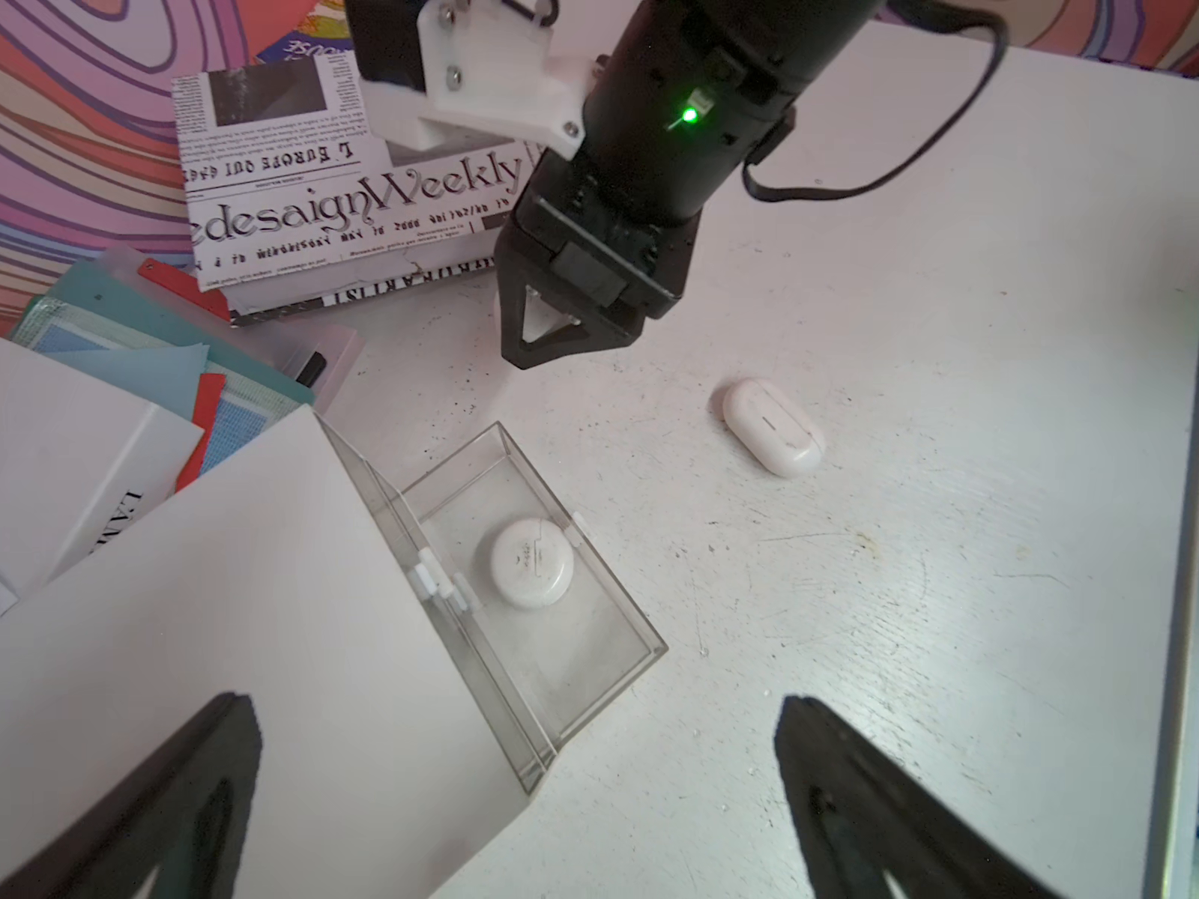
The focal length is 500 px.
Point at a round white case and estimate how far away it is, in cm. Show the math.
Position in the image: (530, 564)
Edges: (507, 526), (556, 601)
Apparent size = √((556 − 507)² + (601 − 526)²) = 90 px
Real size ≈ 4.9 cm
Distance = focal length × real size / apparent size = 500 × 4.9 / 90 = 27.2 cm
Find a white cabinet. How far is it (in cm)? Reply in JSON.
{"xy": [168, 662], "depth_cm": 16.7}
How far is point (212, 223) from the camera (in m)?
0.338
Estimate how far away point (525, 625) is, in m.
0.298
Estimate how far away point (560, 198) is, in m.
0.179
